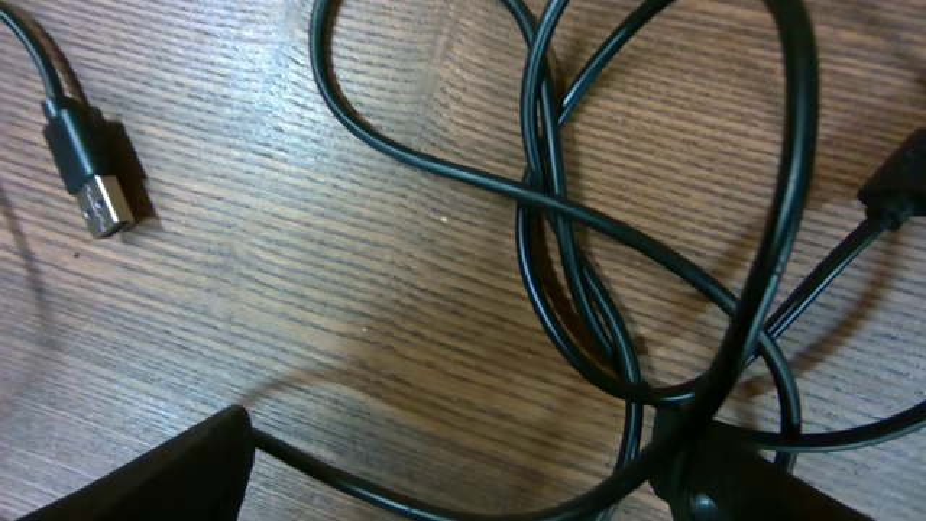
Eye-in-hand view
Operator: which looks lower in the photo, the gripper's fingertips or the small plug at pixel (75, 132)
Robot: the gripper's fingertips
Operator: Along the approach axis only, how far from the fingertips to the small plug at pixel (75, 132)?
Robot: about 1.6 in
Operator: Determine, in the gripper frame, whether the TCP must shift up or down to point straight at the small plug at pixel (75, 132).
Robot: up
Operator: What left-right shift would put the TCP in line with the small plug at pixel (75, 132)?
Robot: 3.6 in left
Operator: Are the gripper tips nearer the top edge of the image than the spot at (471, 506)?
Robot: yes
